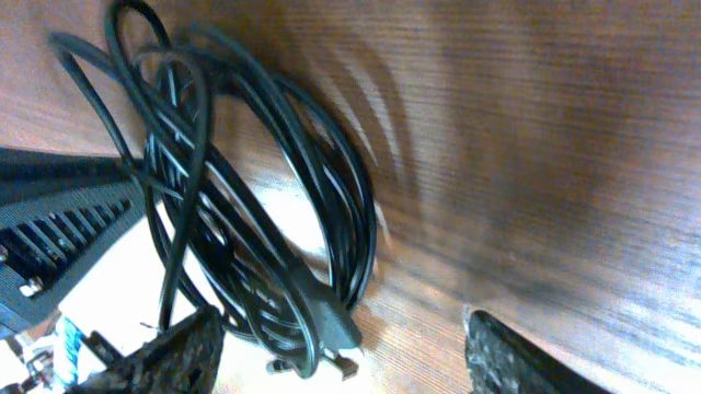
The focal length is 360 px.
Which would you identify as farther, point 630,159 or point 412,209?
point 412,209

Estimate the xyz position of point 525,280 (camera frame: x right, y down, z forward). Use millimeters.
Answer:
(46, 22, 91)

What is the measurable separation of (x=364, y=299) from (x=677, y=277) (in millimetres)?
88

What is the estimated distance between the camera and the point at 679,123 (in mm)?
62

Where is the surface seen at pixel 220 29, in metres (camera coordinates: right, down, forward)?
(-0.042, -0.056, 0.118)

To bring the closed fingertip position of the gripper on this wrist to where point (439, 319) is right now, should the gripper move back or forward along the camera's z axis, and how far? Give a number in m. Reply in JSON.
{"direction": "forward", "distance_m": 0.019}

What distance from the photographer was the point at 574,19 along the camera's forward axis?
0.213 feet

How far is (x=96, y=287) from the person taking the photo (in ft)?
1.24

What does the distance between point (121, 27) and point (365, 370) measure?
18.0 centimetres

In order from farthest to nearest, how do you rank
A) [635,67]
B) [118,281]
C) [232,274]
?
[118,281] → [232,274] → [635,67]

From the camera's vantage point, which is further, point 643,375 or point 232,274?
point 232,274

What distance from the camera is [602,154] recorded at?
0.232ft

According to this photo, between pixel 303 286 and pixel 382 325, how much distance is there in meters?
0.04

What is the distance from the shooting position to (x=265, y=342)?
0.14 metres

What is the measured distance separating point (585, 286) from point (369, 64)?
75 mm

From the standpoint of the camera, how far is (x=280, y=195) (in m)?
0.14

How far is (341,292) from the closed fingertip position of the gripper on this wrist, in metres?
0.02

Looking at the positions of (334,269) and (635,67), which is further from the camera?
(334,269)

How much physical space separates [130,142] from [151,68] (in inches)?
2.29

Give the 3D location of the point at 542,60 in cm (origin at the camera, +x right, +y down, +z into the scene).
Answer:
(3.9, -2.7, 7.0)

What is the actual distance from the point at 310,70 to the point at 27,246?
0.14 metres

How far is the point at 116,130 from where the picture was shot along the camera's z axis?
18.7 centimetres

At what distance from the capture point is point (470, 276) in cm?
10.0

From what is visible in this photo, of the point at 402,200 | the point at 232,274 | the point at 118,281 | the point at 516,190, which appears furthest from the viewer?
the point at 118,281

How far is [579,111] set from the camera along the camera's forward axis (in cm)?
7.0

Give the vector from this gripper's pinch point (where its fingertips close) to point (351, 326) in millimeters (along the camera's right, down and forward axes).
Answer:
(1, 6, 17)

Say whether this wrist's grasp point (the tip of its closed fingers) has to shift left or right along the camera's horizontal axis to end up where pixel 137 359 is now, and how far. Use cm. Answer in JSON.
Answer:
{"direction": "left", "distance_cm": 3.7}
